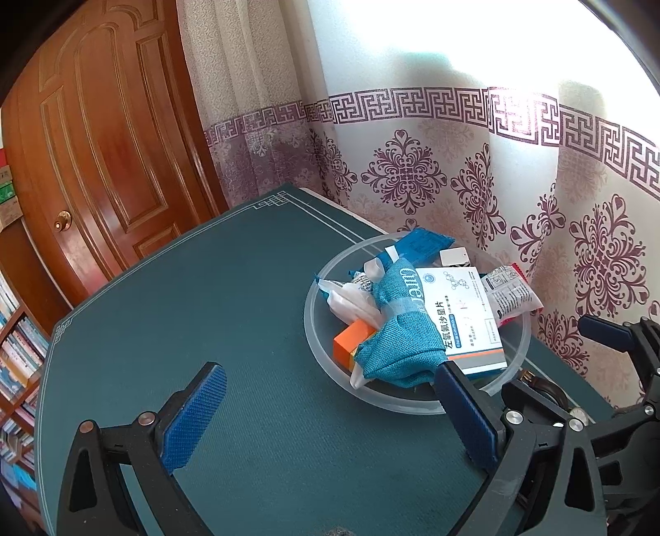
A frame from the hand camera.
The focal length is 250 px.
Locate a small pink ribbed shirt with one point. I can't tell, because I don't see any small pink ribbed shirt.
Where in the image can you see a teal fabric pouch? <395, 325>
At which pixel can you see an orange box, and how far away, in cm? <351, 342>, 20.4 centimeters
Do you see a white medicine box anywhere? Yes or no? Yes
